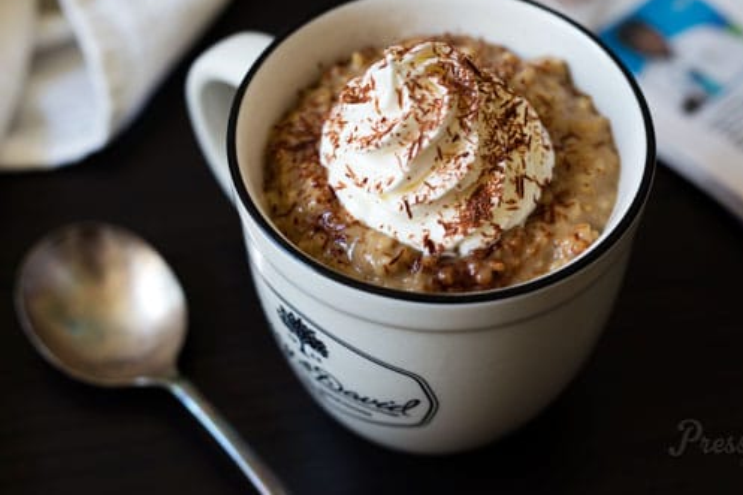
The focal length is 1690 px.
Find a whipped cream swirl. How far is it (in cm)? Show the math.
Location: (434, 150)
Edges: (332, 111), (538, 189)
Size in the image = sqrt((538 - 332)^2 + (189 - 111)^2) = 220 px
Physical size ≈ 5.1 cm
Distance from the camera = focal length * physical size / size in the image = 1690 * 5.1 / 220 = 39.2 cm
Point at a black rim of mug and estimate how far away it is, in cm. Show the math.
Location: (441, 296)
Edges: (229, 162), (651, 186)
Size in the image = sqrt((651 - 229)^2 + (186 - 162)^2) = 423 px
Physical size ≈ 9.4 cm
Distance from the camera = focal length * physical size / size in the image = 1690 * 9.4 / 423 = 37.6 cm
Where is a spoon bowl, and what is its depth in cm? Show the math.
Location: (102, 305)
Edges: (33, 248), (175, 367)
Size in the image = sqrt((175 - 33)^2 + (367 - 248)^2) = 185 px
Physical size ≈ 5.0 cm
Distance from the camera = focal length * physical size / size in the image = 1690 * 5.0 / 185 = 45.7 cm
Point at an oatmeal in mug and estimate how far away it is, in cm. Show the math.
Location: (441, 166)
Edges: (265, 169), (618, 166)
Size in the image = sqrt((618 - 265)^2 + (169 - 166)^2) = 353 px
Physical size ≈ 8.2 cm
Distance from the camera = focal length * physical size / size in the image = 1690 * 8.2 / 353 = 39.3 cm
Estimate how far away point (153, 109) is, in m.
0.518
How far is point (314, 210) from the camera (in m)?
0.396
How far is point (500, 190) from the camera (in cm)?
38.8
